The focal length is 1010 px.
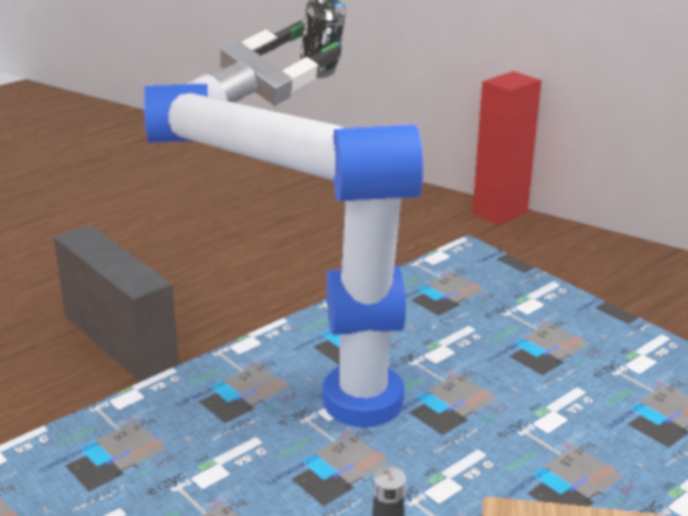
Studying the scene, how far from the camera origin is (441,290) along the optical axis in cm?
168.7

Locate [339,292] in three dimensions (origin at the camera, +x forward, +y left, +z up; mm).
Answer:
(1294, 6, -44)

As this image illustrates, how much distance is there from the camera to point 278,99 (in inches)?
61.44

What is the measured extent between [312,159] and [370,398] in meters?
0.356

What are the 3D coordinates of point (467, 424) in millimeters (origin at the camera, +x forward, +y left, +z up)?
(1386, -167, -225)

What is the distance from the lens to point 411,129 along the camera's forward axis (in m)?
1.156

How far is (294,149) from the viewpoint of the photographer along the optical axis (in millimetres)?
1239

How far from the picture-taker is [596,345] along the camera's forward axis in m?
1.554

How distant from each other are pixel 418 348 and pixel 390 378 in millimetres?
137

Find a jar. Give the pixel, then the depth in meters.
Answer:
[322, 30], 1.621 meters

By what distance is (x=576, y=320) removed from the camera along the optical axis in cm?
161.3

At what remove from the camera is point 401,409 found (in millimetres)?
1403

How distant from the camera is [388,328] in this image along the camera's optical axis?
132.4cm

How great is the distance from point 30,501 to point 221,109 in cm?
56.5
